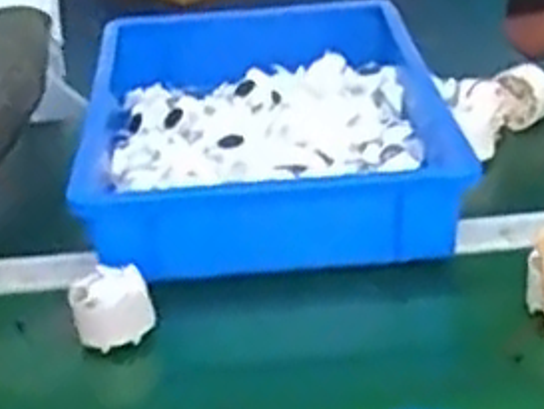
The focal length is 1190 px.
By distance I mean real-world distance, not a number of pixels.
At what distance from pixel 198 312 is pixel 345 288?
10.7 centimetres

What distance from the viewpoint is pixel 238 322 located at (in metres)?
0.83

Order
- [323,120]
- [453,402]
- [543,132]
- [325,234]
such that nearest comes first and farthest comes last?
[453,402], [325,234], [323,120], [543,132]

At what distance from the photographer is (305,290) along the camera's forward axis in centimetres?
85.2

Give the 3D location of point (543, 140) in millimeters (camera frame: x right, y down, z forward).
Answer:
(251, -59, 1110)

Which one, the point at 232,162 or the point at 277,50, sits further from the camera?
the point at 277,50

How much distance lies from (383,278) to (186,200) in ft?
0.50

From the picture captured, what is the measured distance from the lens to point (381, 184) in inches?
33.42

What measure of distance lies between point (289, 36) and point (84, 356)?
507 mm

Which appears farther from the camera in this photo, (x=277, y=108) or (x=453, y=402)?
(x=277, y=108)

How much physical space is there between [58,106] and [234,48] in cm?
18.6

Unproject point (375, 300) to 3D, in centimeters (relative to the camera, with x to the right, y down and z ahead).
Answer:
(7.3, 6.7, 83.9)

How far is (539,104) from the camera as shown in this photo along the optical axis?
1.07 meters

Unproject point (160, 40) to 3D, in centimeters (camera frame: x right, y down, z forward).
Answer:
(-11.2, -16.3, 118.9)

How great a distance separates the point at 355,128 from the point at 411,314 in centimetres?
20.6

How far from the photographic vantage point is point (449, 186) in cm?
85.3

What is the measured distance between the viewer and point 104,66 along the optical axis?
1084mm

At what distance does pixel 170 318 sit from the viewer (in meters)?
0.83

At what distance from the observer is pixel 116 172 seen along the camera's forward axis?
3.139 feet

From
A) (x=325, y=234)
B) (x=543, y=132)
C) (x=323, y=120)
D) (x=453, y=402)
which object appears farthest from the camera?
(x=543, y=132)

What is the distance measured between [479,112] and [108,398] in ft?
1.37

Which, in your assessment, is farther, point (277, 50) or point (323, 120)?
point (277, 50)

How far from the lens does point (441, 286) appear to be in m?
0.84
